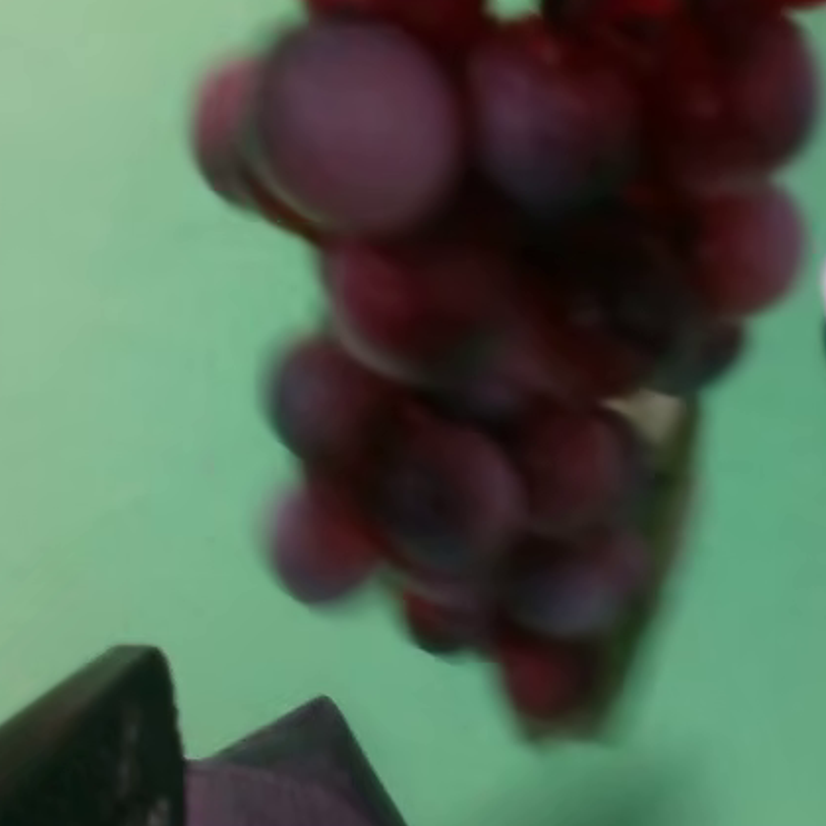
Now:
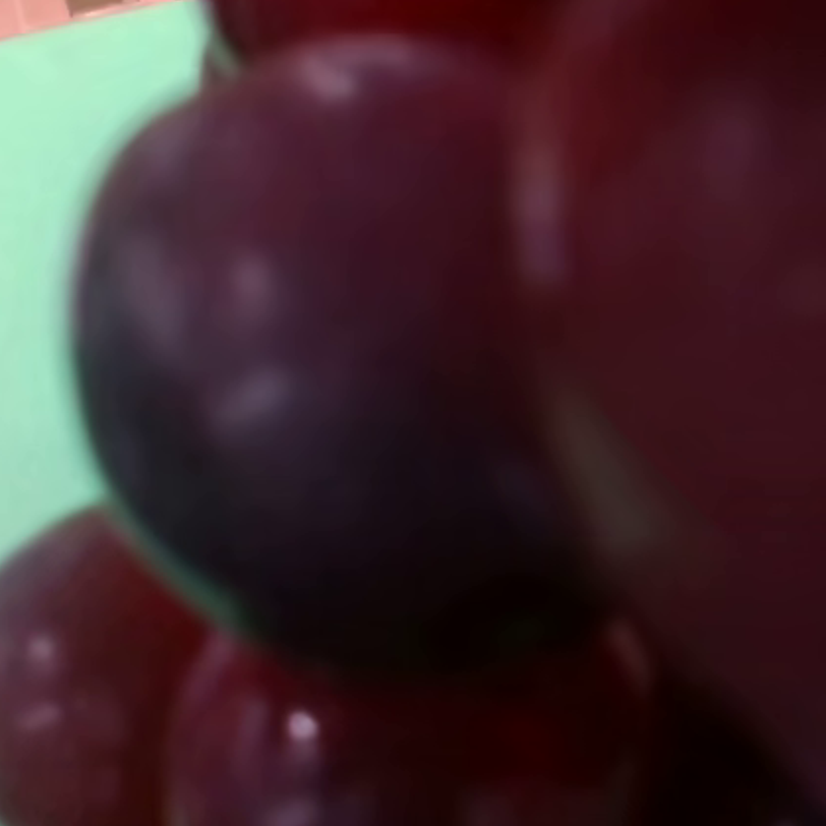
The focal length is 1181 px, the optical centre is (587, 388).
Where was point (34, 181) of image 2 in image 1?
out of view
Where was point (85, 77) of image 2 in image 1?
out of view
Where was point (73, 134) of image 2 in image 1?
out of view
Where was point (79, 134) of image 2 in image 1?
out of view
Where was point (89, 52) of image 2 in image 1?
out of view
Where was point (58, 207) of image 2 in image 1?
out of view
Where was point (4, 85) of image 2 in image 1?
out of view
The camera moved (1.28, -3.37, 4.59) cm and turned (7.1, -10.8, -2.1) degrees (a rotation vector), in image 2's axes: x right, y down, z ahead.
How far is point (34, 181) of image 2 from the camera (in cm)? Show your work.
Same point in image 1: out of view, so can't triangulate
Depth by eye ≈ 51.2 cm
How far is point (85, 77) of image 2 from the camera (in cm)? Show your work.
Same point in image 1: out of view, so can't triangulate
Depth by eye ≈ 56.8 cm
